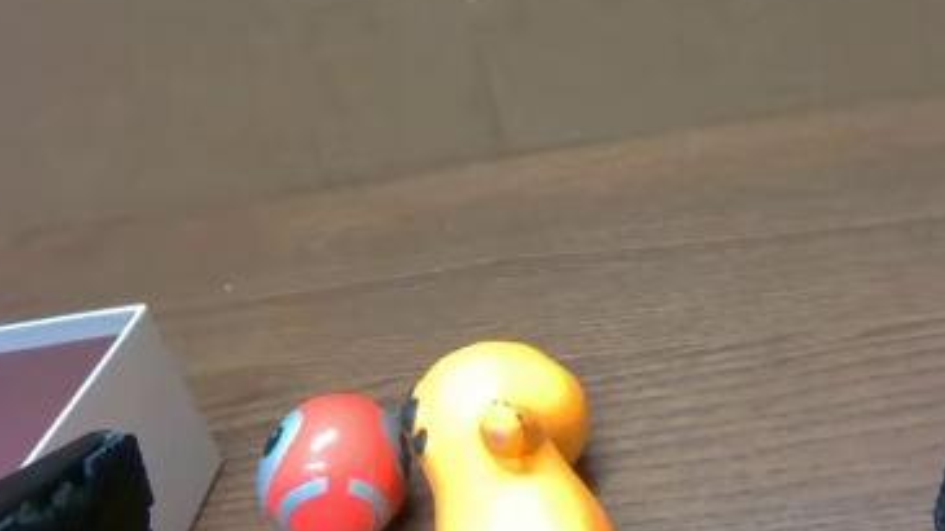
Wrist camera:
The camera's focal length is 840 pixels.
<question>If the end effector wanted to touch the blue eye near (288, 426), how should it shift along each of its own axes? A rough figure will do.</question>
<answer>left 9 cm, then down 15 cm, then forward 18 cm</answer>
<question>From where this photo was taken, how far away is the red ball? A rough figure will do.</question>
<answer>~31 cm</answer>
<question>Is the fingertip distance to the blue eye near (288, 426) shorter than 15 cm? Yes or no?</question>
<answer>no</answer>
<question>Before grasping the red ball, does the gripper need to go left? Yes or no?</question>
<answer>yes</answer>
